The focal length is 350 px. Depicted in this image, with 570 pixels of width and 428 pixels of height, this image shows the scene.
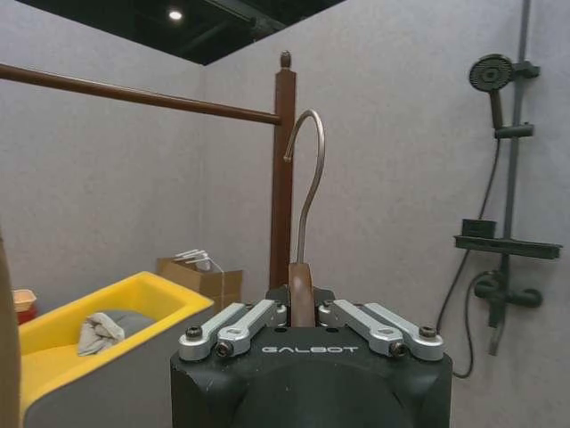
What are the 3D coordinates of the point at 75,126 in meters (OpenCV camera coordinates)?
(-1.213, -0.528, 2.023)

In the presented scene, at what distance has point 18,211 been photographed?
1.868 meters

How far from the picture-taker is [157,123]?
2.343 m

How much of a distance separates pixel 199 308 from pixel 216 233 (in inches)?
37.02

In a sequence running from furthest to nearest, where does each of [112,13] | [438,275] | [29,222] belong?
[112,13], [29,222], [438,275]

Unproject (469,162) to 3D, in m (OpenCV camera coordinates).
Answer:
(0.674, -0.193, 1.252)

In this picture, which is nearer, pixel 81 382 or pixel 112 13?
pixel 81 382

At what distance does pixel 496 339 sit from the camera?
1113mm

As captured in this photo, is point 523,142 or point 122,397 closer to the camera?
point 523,142

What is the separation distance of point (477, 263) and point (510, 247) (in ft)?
0.616

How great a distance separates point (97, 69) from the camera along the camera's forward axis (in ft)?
6.812

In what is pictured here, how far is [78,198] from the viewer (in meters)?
2.061

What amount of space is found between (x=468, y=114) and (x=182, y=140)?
1.844 metres

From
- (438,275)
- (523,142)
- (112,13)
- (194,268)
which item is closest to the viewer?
(523,142)

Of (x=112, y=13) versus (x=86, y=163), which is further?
(x=112, y=13)

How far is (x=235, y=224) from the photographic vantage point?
228.0 centimetres

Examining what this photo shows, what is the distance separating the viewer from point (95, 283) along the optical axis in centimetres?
214.1

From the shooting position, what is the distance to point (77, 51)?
78.64 inches

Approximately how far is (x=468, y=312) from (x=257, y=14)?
4553 mm

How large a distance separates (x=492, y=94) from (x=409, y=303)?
821 millimetres

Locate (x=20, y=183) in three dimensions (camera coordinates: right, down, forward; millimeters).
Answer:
(-1420, -179, 1866)

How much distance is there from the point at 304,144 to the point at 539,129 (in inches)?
40.24

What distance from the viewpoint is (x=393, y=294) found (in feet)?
4.816
